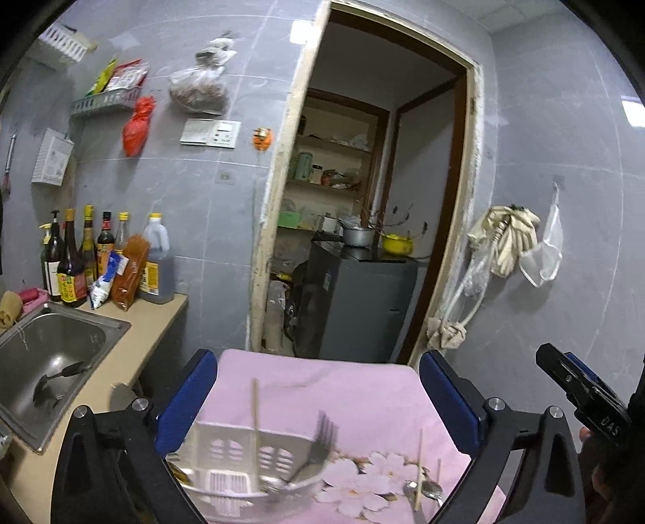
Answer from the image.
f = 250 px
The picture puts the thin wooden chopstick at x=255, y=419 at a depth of 33.9 centimeters.
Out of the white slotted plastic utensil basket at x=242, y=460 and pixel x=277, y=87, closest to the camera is the white slotted plastic utensil basket at x=242, y=460.
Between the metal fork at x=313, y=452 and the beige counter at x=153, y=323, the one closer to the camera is the metal fork.
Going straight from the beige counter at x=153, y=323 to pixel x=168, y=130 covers 56.2 centimeters.
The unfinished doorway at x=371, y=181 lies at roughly 193.3 centimeters from the camera.
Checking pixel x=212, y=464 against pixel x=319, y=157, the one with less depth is pixel x=212, y=464.
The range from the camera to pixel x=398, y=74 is 140.0 centimeters.
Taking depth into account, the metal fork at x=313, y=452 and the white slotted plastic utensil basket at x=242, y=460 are 11.2 centimeters apart.
